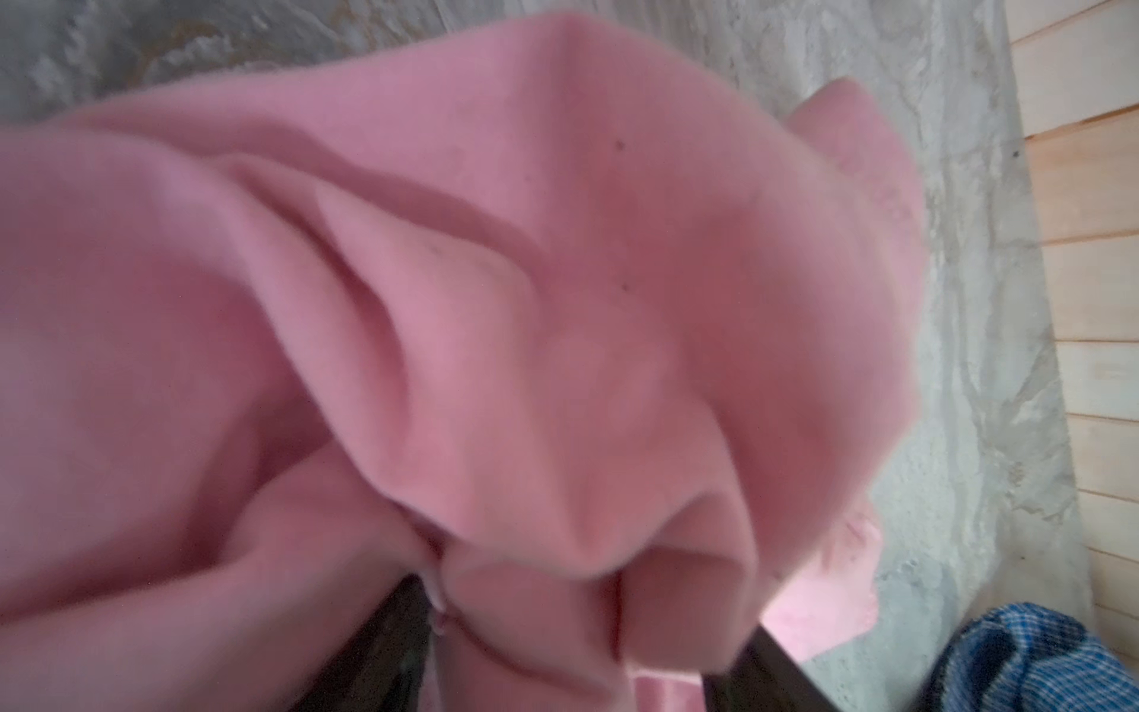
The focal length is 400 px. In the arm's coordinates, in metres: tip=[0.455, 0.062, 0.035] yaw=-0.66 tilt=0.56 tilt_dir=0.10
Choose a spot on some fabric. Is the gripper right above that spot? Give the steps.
Fabric: pixel (1022, 661)
Spot straight below the gripper: (522, 548)
Gap right in the image ≈ 0.282 m
Gap up in the image ≈ -0.113 m
Image right, in the arm's axes = (cos(yaw), sin(yaw)) = (cos(-0.66), sin(-0.66)) = (0.790, -0.613)
Image up, in the arm's axes = (-sin(yaw), cos(yaw)) = (0.613, 0.790)
Move = gap right · image right + gap up · image up = 0.282 · (0.790, -0.613) + (-0.113) · (0.613, 0.790) = (0.154, -0.262) m
Target = tip + move = (0.455, 0.062) + (0.154, -0.262) = (0.609, -0.200) m
Distance to move = √(0.154² + (-0.262)²) = 0.304 m
Lined up (within 0.02 m)? 0.304 ≥ 0.02, so no
